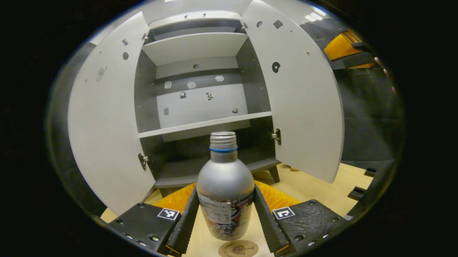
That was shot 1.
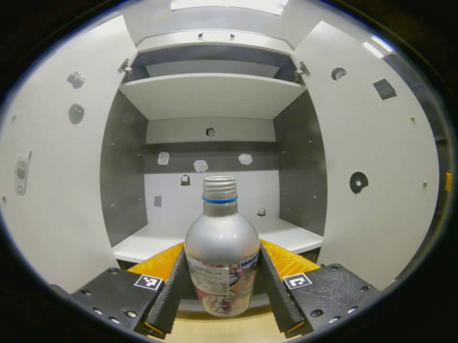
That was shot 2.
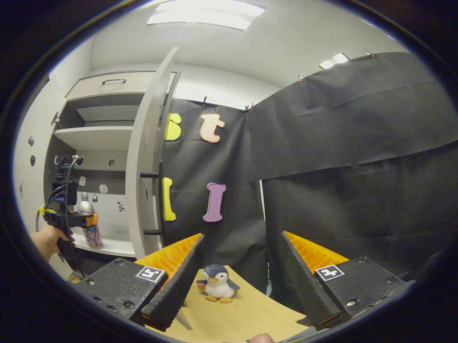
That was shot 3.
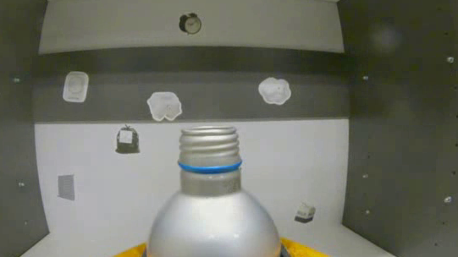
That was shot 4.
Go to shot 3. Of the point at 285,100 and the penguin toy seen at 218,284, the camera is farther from the point at 285,100.
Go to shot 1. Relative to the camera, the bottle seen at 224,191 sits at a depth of 8.3 cm.
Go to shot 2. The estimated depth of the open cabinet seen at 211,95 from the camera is 37.0 cm.
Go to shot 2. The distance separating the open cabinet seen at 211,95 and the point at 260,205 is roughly 42.7 cm.
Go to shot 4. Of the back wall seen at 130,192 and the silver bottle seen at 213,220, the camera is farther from the back wall.
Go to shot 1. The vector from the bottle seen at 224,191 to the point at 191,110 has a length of 54.9 cm.
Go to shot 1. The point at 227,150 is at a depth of 9.8 cm.
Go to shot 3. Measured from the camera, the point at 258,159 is 100.4 cm away.
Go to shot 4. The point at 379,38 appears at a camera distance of 29.9 cm.
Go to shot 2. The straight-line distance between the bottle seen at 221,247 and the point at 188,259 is 3.3 cm.
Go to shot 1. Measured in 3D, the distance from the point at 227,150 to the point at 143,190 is 30.7 cm.
